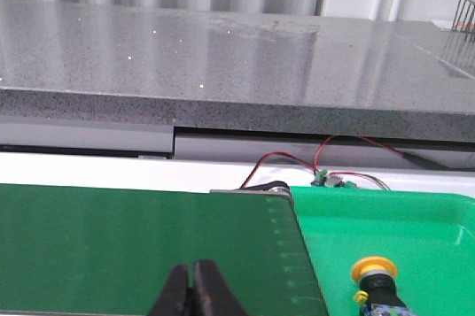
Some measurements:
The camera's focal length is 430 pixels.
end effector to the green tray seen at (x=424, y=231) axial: 30.2cm.
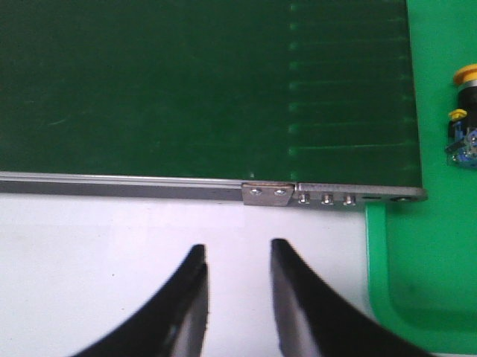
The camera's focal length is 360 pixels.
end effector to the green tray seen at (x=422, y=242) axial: 13.4cm.
